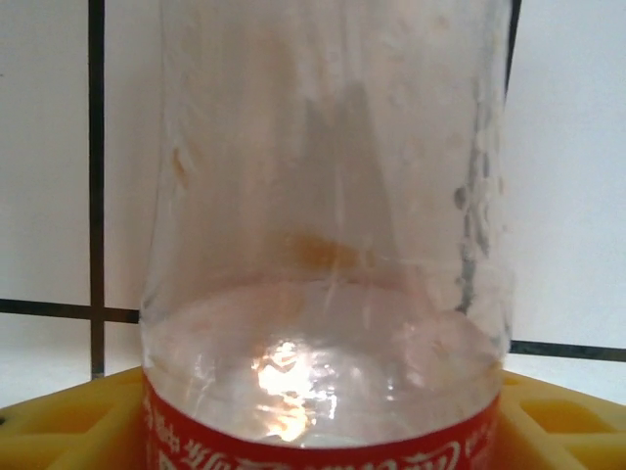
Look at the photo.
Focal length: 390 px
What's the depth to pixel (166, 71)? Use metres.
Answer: The depth is 0.093 m.
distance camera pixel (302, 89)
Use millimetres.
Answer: Somewhere near 92 mm.
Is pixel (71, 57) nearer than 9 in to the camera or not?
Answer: yes
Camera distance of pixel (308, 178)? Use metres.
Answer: Approximately 0.093 m.
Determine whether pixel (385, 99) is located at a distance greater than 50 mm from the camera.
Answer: yes
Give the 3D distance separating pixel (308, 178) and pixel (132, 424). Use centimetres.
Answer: Estimated: 6.1 cm.
